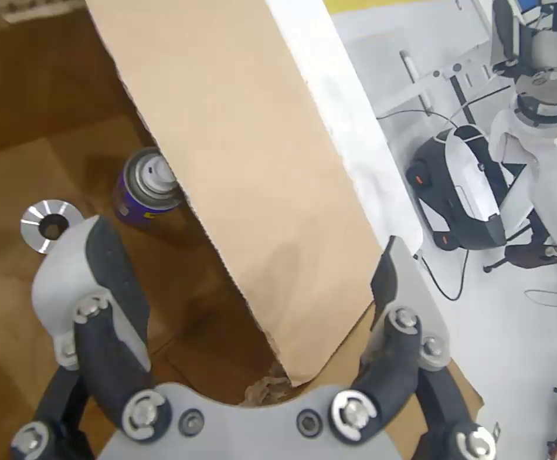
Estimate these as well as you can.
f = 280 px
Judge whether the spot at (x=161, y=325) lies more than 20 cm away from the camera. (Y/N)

Y

